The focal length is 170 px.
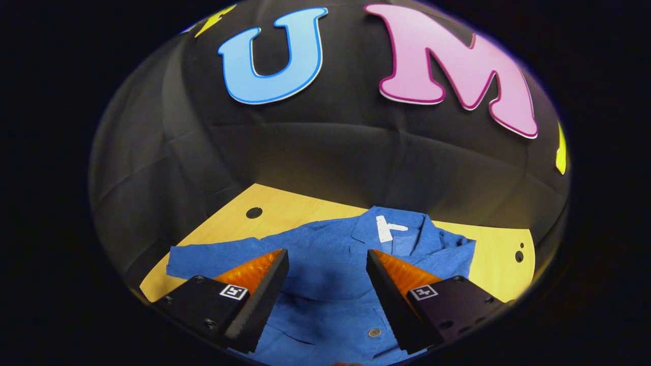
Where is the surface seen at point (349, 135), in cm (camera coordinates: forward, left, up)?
(31.0, -4.5, 11.9)

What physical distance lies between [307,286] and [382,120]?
37.3 cm

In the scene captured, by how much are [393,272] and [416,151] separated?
26.2 centimetres

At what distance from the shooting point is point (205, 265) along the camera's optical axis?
0.274 m

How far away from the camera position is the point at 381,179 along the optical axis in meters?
0.358

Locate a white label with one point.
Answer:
(385,227)

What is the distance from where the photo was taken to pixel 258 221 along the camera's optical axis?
0.427 meters

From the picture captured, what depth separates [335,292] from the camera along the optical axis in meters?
0.237

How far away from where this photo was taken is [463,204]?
0.989 feet

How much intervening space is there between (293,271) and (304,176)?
28.1 cm

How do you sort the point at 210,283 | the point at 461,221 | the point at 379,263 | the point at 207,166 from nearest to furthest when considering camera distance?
the point at 210,283 → the point at 379,263 → the point at 461,221 → the point at 207,166

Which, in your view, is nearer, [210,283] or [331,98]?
[210,283]

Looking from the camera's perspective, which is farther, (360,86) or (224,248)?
(224,248)

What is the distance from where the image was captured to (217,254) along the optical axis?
1.014ft

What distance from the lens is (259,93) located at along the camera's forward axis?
289mm

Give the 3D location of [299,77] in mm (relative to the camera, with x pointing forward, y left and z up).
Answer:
(244, 54, 244)

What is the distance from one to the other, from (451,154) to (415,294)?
299 millimetres

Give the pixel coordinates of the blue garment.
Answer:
(325, 274)

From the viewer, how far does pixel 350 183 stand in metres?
0.405
